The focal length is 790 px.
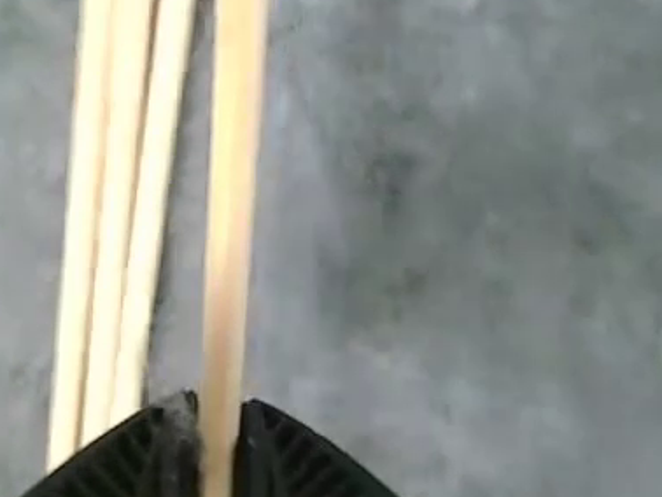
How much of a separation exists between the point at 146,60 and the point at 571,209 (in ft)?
0.308

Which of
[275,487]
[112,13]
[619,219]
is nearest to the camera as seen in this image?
[275,487]

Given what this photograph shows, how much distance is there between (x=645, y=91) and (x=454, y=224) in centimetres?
4.5

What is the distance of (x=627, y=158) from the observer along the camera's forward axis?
0.174 m

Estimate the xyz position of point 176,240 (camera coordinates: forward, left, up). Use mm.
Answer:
(165, 33, 2)

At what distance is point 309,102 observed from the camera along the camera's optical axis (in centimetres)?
16.1

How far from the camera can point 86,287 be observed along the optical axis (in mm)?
161

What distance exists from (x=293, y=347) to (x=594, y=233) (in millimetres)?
70

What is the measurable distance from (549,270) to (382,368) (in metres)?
0.042

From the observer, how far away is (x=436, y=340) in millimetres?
181

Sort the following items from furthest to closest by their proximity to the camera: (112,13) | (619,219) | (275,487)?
(619,219), (112,13), (275,487)

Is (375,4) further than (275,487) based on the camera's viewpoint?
Yes

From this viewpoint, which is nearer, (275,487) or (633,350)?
(275,487)

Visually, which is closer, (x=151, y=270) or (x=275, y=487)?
(x=275, y=487)

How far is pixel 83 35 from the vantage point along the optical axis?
14.8 centimetres

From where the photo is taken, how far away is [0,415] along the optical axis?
0.172 metres

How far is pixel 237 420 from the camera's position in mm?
125

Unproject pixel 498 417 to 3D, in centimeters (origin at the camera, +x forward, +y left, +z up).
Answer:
(19.0, -3.9, -4.0)

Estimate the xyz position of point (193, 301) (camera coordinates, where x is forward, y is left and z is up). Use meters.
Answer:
(0.170, 0.030, -0.012)

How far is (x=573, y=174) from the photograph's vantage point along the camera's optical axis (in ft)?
0.570

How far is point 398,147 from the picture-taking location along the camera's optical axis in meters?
0.166

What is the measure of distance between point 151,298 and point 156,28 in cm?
5.5
